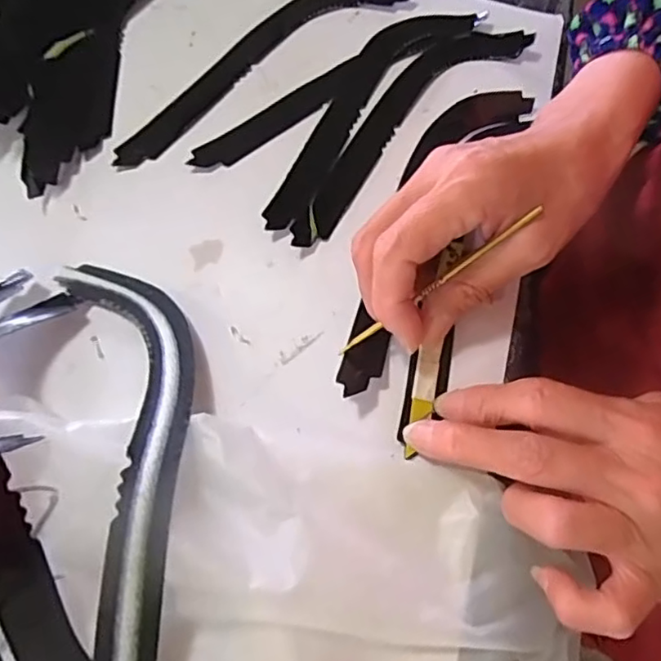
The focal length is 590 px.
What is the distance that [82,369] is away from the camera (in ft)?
0.887

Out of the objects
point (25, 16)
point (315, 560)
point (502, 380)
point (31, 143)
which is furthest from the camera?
point (25, 16)

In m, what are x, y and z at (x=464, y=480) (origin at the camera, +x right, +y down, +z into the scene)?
(0.056, 0.060, 0.238)

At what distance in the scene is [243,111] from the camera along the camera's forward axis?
338 millimetres

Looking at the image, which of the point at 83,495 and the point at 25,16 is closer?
the point at 83,495

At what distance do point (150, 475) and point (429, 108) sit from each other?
241mm

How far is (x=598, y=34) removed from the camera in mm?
285

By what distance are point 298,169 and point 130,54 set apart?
5.28 inches

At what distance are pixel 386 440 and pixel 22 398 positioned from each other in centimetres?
14.1

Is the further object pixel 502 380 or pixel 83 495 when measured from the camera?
pixel 502 380

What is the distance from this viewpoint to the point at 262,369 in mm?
268

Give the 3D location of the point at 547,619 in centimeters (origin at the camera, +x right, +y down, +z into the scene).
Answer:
(8.4, 11.0, 22.2)

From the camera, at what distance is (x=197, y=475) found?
226 mm

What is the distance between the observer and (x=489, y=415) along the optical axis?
0.233 meters

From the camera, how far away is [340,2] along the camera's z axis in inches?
14.79

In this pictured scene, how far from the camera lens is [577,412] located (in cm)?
21.2

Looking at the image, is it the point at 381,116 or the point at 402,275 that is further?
the point at 381,116

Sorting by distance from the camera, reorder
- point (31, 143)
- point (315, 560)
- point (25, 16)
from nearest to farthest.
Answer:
point (315, 560), point (31, 143), point (25, 16)

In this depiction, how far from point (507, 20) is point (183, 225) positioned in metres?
0.246

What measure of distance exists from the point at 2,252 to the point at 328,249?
149mm

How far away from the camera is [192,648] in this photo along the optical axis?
0.711 feet

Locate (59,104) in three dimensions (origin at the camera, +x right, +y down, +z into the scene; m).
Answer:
(-0.138, -0.121, 0.338)

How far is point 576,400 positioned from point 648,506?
4.4 cm
